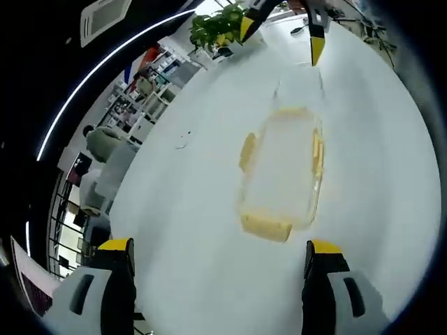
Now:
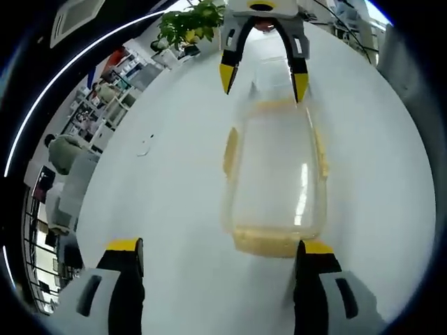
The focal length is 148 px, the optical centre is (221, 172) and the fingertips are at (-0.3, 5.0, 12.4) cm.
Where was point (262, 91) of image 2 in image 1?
[282, 98]
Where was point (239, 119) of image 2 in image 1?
[260, 125]
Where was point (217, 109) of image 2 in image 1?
[246, 112]
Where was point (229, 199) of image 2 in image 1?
[243, 189]
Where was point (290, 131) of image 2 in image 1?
[299, 137]
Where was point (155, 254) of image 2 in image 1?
[178, 239]
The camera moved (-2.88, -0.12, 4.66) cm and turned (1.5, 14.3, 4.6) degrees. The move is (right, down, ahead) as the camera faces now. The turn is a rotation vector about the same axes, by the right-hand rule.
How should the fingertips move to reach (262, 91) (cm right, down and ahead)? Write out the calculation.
Match in image 1: (282, 98)
Lens distortion: too large to triangulate
Depth by eye ≈ 23.6 cm
Right of the camera ≈ 7.6 cm
Down from the camera ≈ -15.1 cm
From the fingertips = (right, down, depth) − fingertips = (7.6, -15.1, 23.6) − (-0.3, 5.0, 12.4) = (7.9, -20.1, 11.2) cm
Between the fingers? no
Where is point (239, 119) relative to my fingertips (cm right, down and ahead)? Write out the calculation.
Match in image 1: (260, 125)
Lens distortion: too large to triangulate
Depth by eye ≈ 22.6 cm
Right of the camera ≈ 2.9 cm
Down from the camera ≈ -8.5 cm
From the fingertips = (right, down, depth) − fingertips = (2.9, -8.5, 22.6) − (-0.3, 5.0, 12.4) = (3.2, -13.5, 10.2) cm
Between the fingers? no
